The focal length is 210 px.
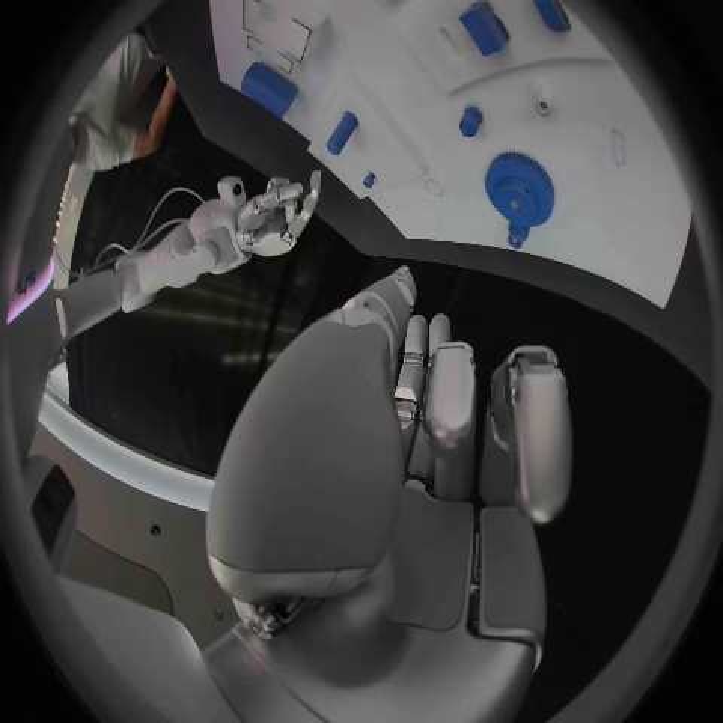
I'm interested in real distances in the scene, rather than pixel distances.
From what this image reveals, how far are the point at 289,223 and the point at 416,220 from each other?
0.19 meters

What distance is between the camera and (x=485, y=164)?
0.12m

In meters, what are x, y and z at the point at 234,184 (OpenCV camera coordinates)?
(-0.197, -0.217, 0.224)

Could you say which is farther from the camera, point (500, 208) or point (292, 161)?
point (292, 161)

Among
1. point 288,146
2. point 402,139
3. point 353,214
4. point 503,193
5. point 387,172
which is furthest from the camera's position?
point 353,214

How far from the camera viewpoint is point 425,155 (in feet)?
0.52

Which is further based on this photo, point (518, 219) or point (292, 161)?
point (292, 161)

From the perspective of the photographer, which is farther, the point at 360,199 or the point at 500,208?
the point at 360,199

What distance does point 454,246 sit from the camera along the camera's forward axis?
27.9 centimetres

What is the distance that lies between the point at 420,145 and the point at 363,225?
271mm

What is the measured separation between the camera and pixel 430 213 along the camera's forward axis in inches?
9.51

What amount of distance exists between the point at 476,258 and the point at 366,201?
7.71 inches

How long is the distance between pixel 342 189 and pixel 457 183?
0.721 ft

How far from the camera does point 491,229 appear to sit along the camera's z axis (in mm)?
191

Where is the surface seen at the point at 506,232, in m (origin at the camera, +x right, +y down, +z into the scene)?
(0.161, -0.119, 0.179)

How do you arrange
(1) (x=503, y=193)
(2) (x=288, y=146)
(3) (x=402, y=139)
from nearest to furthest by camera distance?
1. (1) (x=503, y=193)
2. (3) (x=402, y=139)
3. (2) (x=288, y=146)

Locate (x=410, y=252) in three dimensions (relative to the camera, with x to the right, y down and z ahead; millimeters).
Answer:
(94, -185, 393)

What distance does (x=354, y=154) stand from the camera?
0.19 meters

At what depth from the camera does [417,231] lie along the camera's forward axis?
1.000 feet

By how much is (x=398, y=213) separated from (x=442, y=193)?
106 mm

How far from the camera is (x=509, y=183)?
0.11 m

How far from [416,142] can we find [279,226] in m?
0.21

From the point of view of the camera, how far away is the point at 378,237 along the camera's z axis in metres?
0.42
